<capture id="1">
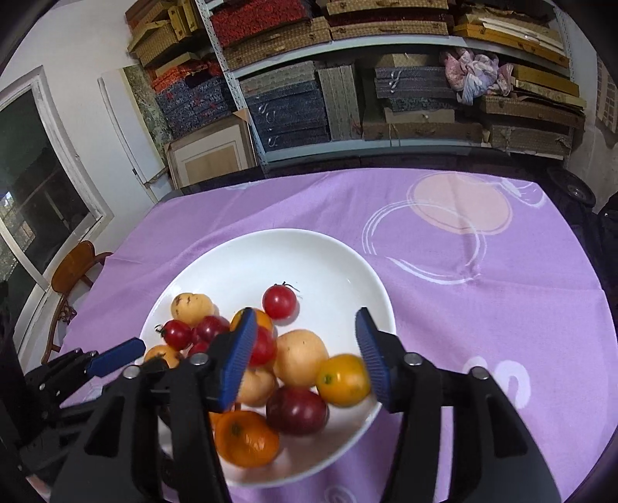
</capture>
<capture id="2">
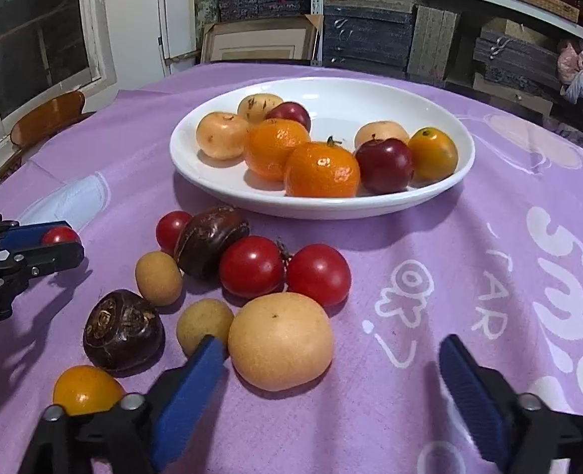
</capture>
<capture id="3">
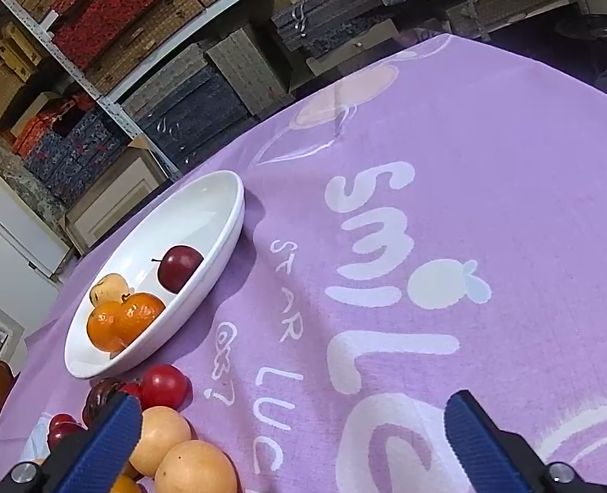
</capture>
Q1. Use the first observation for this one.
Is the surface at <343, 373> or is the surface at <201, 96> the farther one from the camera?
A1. the surface at <201, 96>

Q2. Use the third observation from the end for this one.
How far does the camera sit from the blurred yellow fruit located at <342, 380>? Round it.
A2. 0.13 meters

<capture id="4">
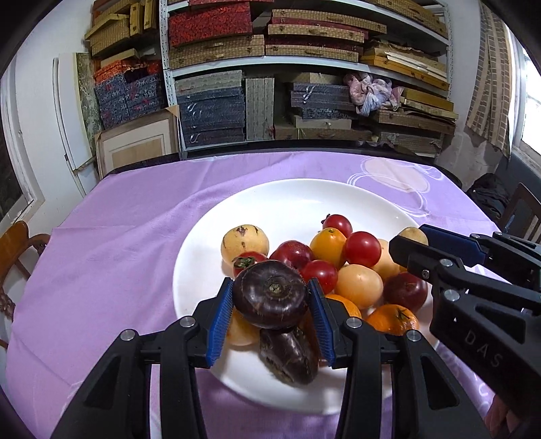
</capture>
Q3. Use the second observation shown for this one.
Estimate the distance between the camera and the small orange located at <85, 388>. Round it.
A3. 0.09 meters

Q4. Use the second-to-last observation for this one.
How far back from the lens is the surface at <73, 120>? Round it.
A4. 1.46 meters

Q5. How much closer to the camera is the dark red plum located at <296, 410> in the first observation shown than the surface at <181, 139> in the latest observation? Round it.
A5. 0.95 meters

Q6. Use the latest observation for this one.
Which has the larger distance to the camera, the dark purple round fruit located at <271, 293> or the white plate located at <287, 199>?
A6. the white plate

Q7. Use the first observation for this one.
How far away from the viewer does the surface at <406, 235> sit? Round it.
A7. 0.26 meters

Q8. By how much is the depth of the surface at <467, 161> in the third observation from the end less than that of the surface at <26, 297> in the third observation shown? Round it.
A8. 1.08 meters

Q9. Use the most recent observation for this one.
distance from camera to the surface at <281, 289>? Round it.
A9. 0.11 meters

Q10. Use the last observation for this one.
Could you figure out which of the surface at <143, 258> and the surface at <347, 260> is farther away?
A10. the surface at <143, 258>

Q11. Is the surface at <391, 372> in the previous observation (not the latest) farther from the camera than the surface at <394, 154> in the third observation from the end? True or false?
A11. false

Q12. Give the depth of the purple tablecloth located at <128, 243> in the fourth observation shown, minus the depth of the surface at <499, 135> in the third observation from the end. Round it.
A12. -0.09 meters

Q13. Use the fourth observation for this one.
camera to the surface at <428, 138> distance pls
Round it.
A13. 1.01 meters

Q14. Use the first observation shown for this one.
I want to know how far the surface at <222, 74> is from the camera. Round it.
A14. 0.96 meters

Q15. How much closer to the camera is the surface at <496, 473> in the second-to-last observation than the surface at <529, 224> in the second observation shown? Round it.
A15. 0.12 meters

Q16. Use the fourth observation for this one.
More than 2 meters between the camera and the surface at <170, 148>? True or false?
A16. false

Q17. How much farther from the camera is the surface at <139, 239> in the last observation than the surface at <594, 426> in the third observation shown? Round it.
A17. 0.14 meters

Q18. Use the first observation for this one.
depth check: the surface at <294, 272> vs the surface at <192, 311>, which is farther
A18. the surface at <294, 272>

